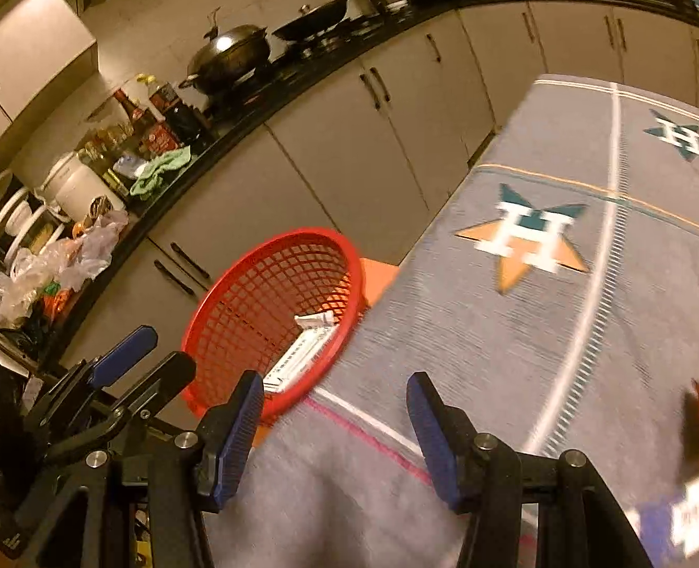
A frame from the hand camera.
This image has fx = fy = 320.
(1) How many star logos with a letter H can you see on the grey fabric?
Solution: Two
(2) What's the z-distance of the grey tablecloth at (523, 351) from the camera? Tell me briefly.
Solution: Somewhere near 161 millimeters.
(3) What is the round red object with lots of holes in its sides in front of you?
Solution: A plastic basket
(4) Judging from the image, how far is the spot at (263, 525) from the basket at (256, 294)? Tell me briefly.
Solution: 263 millimeters
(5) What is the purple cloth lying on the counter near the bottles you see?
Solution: That cloth is green, not purple
